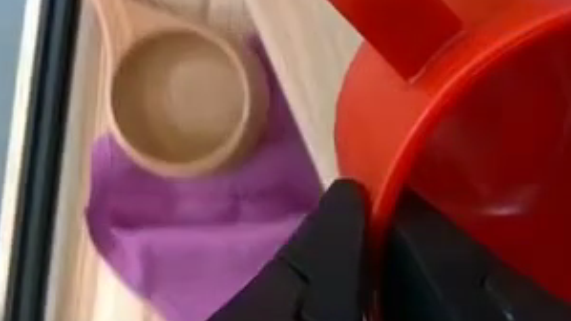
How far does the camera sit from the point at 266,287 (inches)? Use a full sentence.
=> The range from the camera to the point at 266,287 is 2.7 in.
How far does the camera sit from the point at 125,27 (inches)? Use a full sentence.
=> The range from the camera to the point at 125,27 is 14.1 in.
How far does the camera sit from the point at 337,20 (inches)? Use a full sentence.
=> The range from the camera to the point at 337,20 is 9.9 in.
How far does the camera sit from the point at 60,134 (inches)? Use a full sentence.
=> The range from the camera to the point at 60,134 is 17.8 in.
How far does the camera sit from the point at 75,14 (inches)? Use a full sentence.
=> The range from the camera to the point at 75,14 is 17.4 in.
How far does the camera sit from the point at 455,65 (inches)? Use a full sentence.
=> The range from the camera to the point at 455,65 is 3.4 in.
